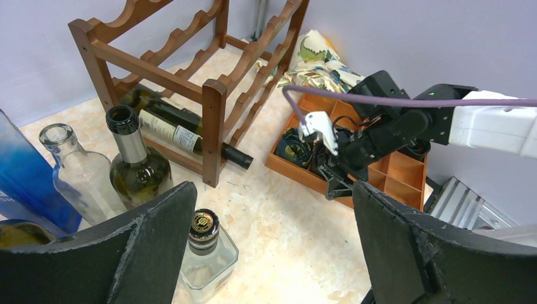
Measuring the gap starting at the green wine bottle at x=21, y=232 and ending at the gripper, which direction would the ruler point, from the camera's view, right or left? right
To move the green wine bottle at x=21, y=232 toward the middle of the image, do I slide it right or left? right
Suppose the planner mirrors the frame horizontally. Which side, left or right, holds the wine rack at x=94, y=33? right
